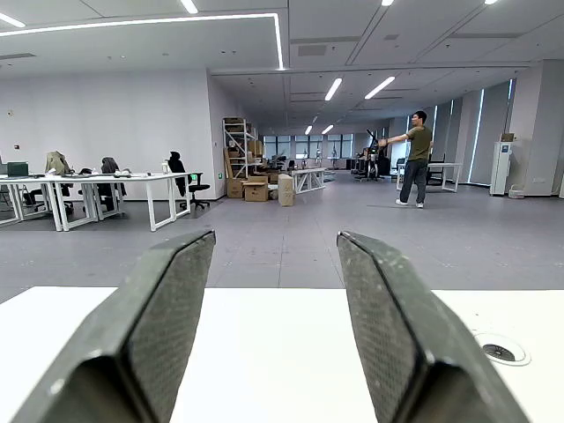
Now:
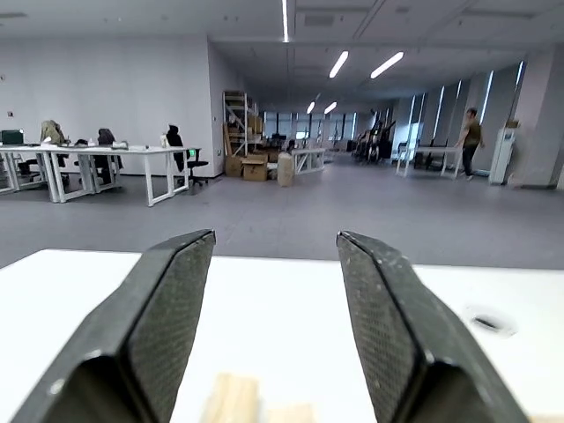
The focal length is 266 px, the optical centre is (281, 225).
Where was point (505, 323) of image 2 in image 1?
[518, 353]
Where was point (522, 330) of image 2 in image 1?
[535, 358]
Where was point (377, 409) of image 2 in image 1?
on the gripper
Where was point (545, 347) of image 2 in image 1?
[560, 375]
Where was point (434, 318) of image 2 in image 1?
on the gripper
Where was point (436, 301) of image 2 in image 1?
on the gripper
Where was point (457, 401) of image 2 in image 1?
on the gripper
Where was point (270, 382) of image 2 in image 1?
out of view
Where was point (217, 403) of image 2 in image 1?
out of view
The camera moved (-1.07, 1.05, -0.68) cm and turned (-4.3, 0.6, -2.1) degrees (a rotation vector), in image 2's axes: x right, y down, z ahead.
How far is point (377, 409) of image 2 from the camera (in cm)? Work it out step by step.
In image 1: it moves with the camera, so can't triangulate
Depth: about 6.5 cm
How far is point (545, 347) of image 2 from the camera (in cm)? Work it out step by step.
In image 1: (560, 375)
Lens distortion: too large to triangulate
Depth: about 28.2 cm
